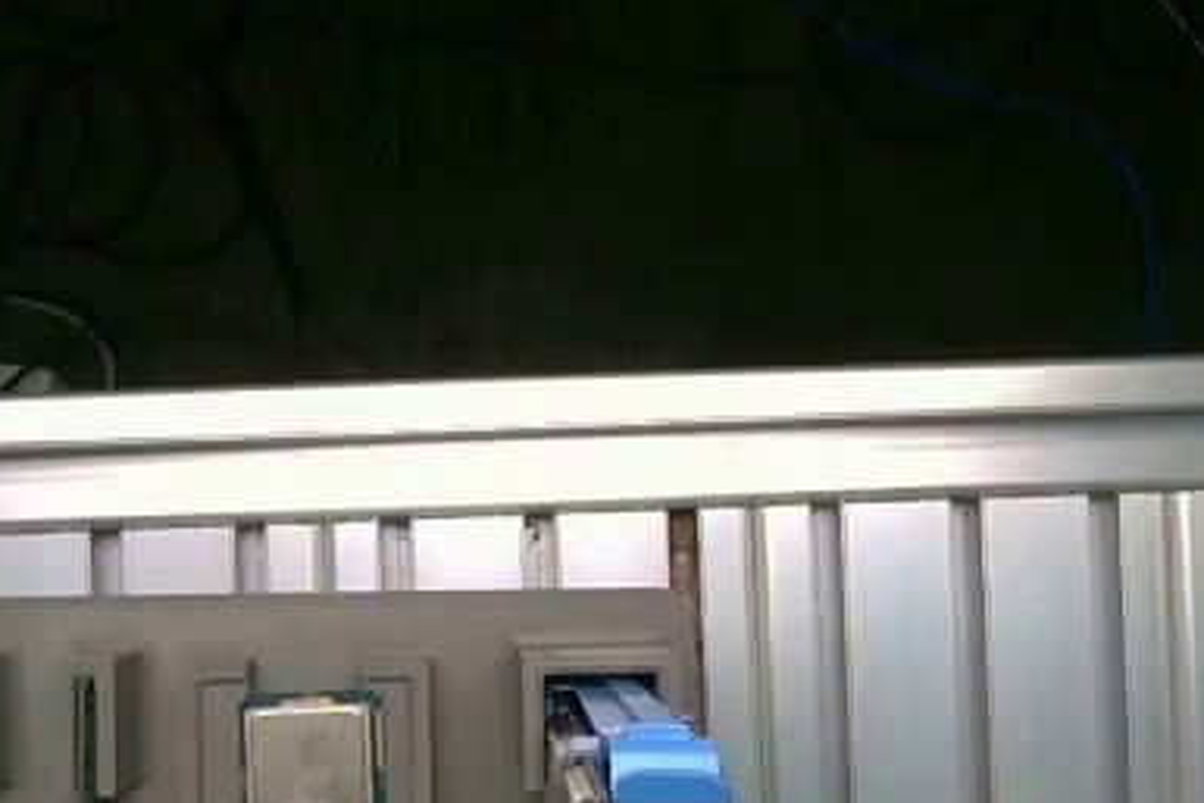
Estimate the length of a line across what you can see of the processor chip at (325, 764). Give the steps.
Actual span ≈ 3.4 cm
Endpoints: (247, 767), (381, 762)
Span in pixels = √((381 - 247)² + (767 - 762)²) = 134 px
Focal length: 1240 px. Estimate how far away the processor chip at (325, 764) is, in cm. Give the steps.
Depth = focal length · actual span / span in pixels = 1240 · 3.4 / 134 = 31.5 cm
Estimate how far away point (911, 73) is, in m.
1.19
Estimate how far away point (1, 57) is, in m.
1.16
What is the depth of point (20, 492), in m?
0.34
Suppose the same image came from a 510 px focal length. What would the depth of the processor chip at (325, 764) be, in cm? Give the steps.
Depth = focal length · actual span / span in pixels = 510 · 3.4 / 134 = 12.9 cm
